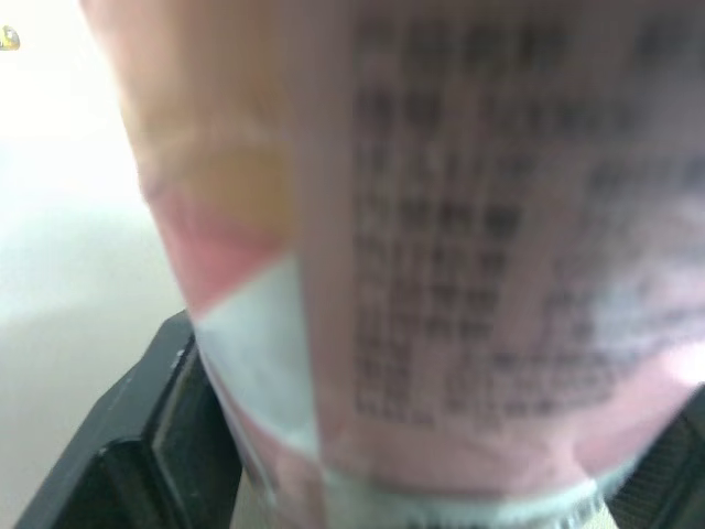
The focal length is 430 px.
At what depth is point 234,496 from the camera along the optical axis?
2.70 inches

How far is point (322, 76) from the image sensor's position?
0.04m

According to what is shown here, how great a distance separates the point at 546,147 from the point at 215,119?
34mm

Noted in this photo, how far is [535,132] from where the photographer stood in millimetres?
39

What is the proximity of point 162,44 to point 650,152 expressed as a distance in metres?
0.05

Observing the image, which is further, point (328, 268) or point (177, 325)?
point (177, 325)

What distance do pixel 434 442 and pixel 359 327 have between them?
1.7 cm

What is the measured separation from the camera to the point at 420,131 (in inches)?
1.60

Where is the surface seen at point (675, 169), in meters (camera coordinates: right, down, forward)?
(0.030, -0.009, 0.040)

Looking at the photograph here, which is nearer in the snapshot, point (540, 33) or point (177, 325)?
point (540, 33)

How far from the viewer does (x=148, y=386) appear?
6.0 centimetres

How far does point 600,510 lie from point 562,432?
2.5 centimetres

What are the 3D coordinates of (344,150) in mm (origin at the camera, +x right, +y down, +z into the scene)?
(-1, -11, 42)

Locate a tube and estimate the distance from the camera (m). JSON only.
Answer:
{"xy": [441, 276], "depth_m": 0.045}

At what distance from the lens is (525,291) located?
0.144 feet

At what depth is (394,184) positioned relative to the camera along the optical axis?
4.3cm

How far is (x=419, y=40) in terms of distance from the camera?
38 millimetres
